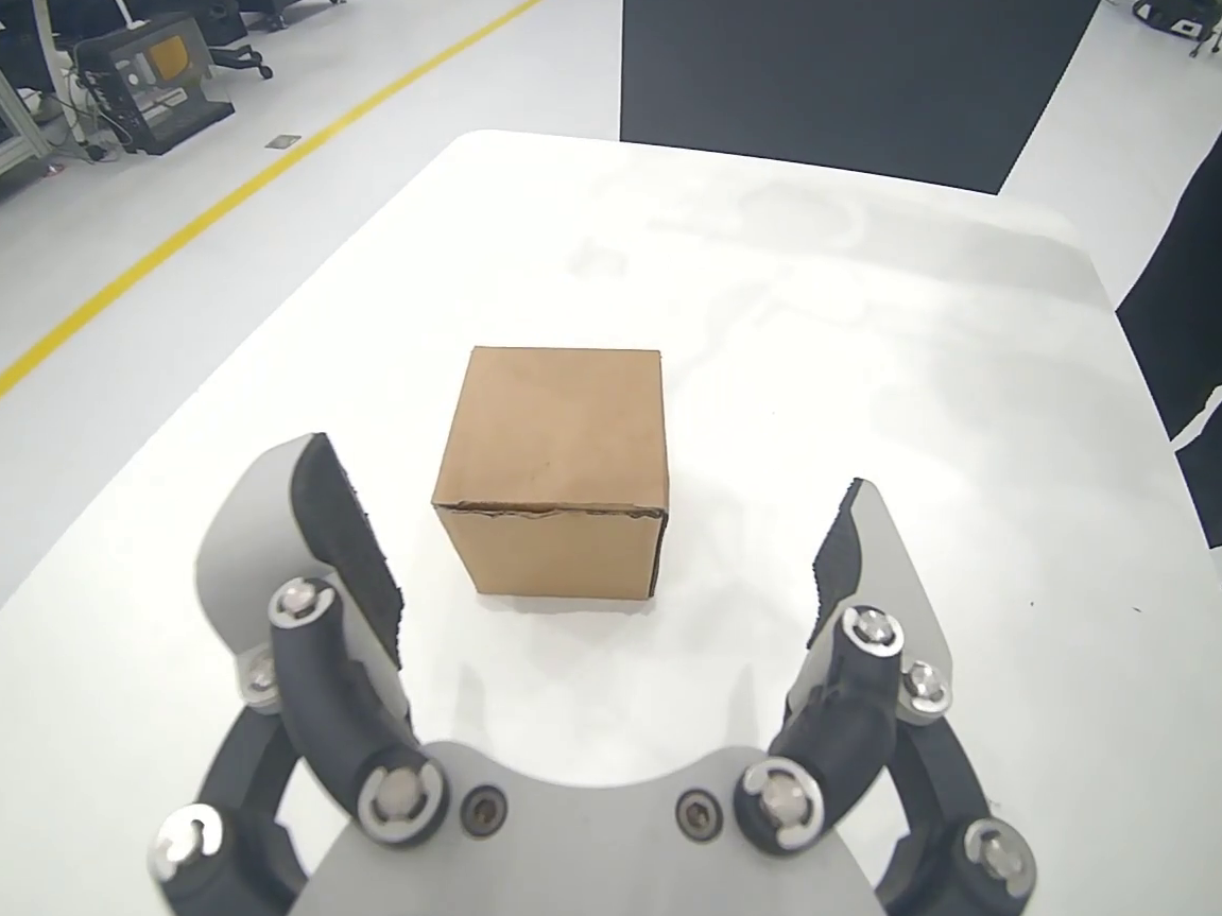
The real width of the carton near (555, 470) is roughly 0.082 m.
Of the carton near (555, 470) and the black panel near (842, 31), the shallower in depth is the carton.
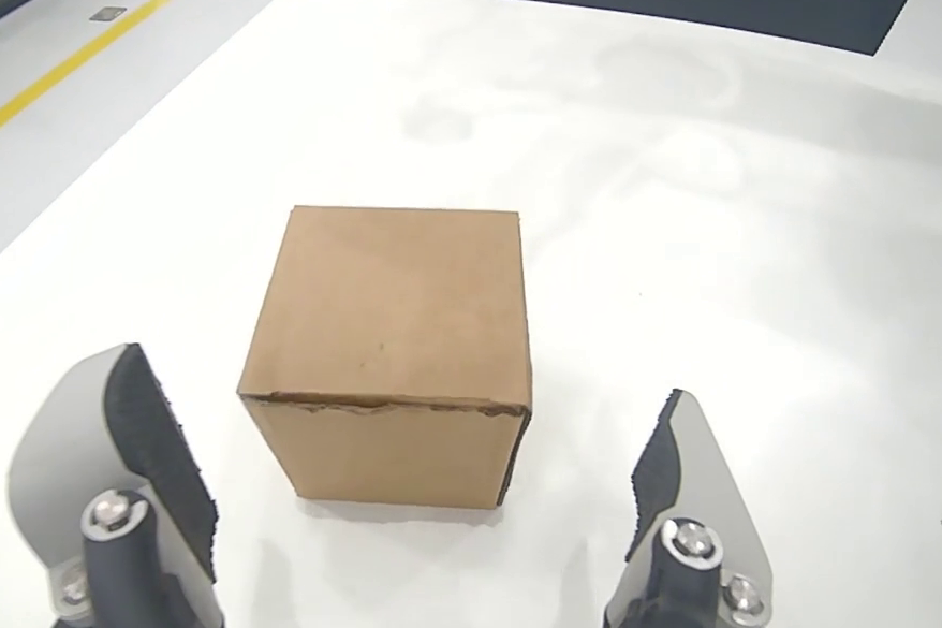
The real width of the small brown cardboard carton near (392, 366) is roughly 0.081 m.
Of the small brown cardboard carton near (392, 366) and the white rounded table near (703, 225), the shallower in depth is the small brown cardboard carton.
